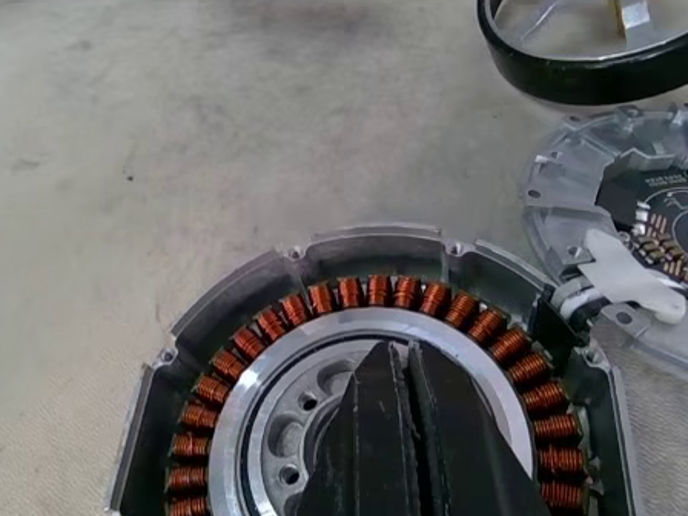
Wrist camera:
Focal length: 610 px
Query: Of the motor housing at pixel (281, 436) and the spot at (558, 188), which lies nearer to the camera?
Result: The motor housing at pixel (281, 436)
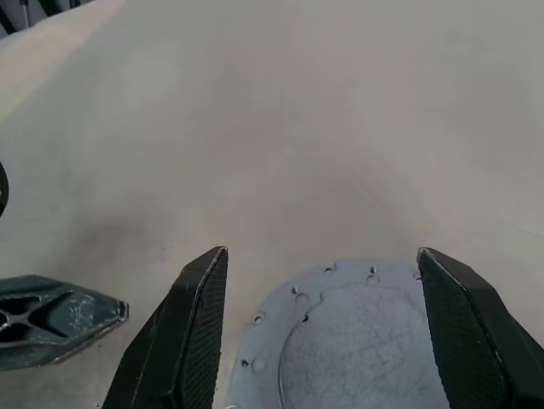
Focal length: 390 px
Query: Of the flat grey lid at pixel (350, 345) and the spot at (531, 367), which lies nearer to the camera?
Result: The spot at (531, 367)
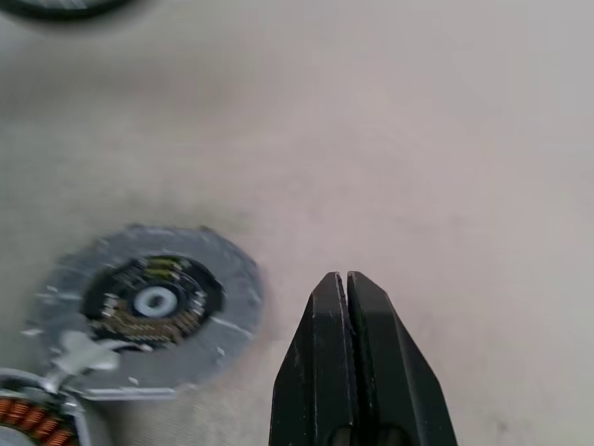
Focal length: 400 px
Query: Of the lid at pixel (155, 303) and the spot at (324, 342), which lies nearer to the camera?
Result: The spot at (324, 342)
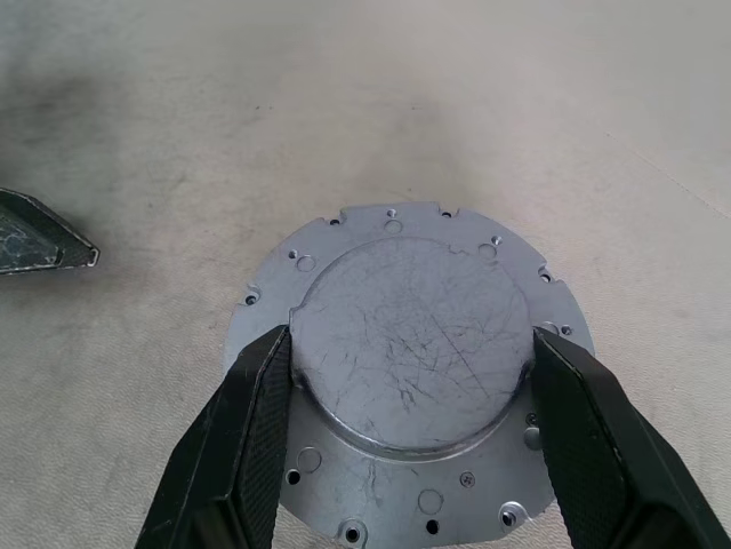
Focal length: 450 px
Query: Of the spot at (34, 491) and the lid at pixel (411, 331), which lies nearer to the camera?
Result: The lid at pixel (411, 331)
